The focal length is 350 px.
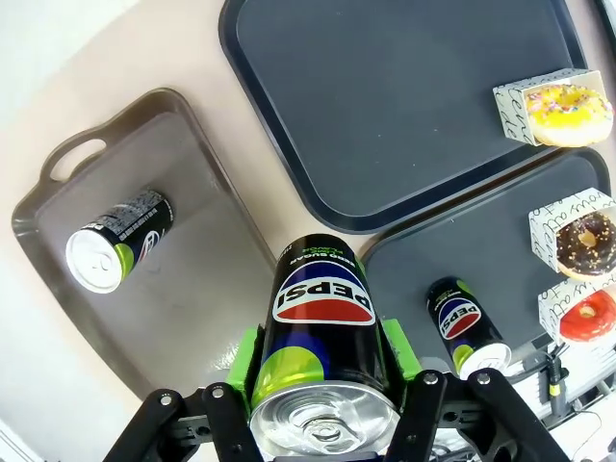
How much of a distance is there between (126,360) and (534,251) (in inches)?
21.24

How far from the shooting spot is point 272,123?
0.293m

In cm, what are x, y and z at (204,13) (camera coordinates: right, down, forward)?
(-9.8, -20.9, 24.9)

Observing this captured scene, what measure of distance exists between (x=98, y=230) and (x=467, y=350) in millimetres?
311

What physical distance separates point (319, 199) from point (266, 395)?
0.245 metres

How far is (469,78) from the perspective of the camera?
276 mm

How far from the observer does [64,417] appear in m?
0.497

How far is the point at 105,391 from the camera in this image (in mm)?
448

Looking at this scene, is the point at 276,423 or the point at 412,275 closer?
the point at 276,423

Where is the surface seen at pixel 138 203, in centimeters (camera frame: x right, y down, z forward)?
(-15.4, -3.9, 27.5)

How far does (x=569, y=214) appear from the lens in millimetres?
300

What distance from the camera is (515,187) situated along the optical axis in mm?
322

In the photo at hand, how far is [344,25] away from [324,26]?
0.055 feet

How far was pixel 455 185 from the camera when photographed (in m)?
0.321

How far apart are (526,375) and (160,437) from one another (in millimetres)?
817

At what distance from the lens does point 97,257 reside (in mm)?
217

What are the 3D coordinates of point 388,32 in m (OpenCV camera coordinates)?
(0.064, -0.190, 0.260)

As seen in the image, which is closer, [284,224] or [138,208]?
[138,208]

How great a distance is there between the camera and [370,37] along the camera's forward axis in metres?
0.262

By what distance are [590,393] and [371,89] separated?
3.453 feet
